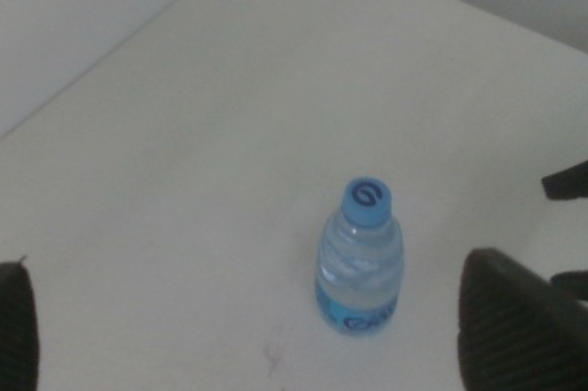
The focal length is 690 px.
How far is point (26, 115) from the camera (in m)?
0.750
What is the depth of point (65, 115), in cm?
75.0
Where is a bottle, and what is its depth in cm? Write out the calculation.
Position in the image: (363, 253)
Endpoints: (318, 252), (402, 260)
Size in the image = sqrt((402 - 318)^2 + (260 - 252)^2) = 84 px
Real size: about 6.0 cm
Distance from the camera = focal length * real size / size in the image = 690 * 6.0 / 84 = 49.3 cm
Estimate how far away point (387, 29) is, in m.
0.787
